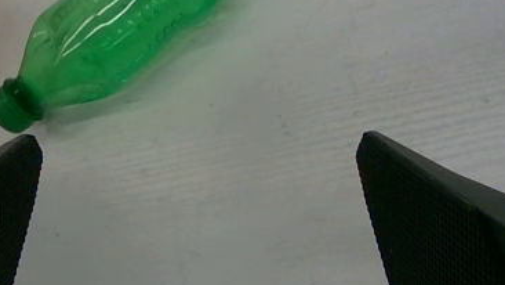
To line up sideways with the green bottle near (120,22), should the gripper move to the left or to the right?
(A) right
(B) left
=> B
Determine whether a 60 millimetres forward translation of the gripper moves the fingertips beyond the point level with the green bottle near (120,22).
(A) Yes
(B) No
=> B
